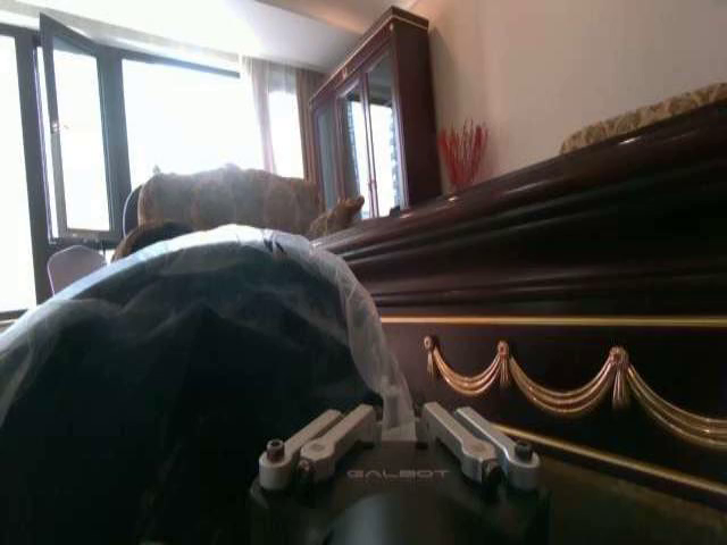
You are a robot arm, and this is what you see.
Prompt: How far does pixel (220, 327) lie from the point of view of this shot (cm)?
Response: 24.4cm

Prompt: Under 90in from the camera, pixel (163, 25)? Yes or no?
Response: No

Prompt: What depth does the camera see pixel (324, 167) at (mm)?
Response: 4068mm

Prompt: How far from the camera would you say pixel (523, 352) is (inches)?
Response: 15.1in

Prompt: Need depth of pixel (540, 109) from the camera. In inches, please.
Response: 93.4in

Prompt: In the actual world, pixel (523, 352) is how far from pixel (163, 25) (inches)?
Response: 149.9in

